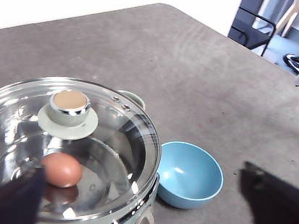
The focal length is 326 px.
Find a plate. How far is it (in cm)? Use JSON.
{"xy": [189, 174], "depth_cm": 56.1}
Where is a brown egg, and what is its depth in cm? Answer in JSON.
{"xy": [60, 170], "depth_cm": 43.8}
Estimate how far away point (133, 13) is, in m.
1.082
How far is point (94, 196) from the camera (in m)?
0.460
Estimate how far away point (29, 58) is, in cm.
75.6
